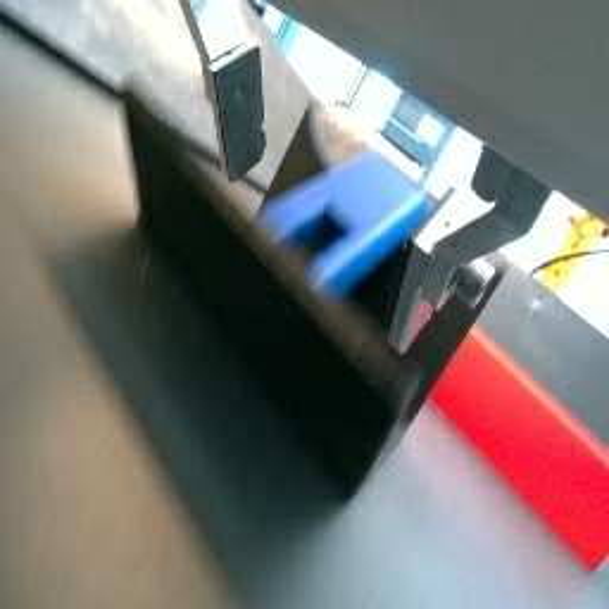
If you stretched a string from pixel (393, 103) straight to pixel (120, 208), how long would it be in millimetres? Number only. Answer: 2302
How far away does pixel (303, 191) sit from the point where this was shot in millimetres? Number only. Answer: 156
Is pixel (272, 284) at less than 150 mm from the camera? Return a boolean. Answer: True
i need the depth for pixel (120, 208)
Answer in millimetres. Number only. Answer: 154
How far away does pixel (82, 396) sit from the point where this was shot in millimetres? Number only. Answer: 75
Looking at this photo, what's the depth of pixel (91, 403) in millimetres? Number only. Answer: 75
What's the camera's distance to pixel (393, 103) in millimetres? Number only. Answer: 2189
